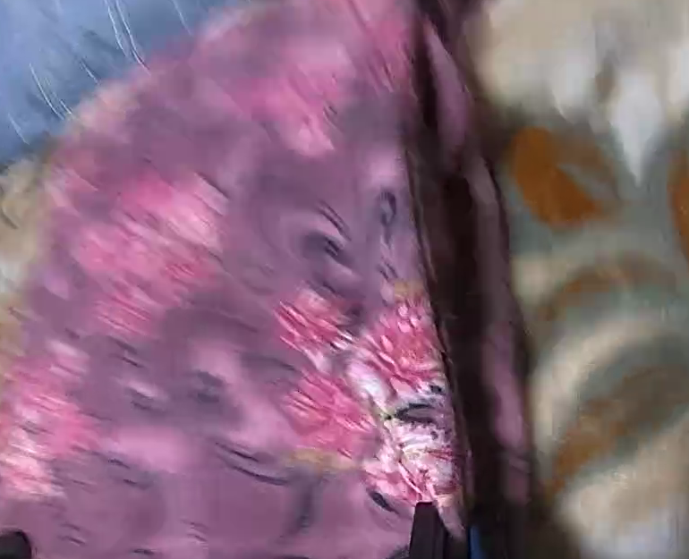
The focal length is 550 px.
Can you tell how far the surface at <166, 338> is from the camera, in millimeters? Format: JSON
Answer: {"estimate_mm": 184}
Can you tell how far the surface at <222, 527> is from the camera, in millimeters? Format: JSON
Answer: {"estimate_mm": 146}
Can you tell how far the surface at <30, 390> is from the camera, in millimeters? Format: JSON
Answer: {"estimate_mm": 220}
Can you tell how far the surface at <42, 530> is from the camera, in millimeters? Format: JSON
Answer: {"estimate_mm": 183}
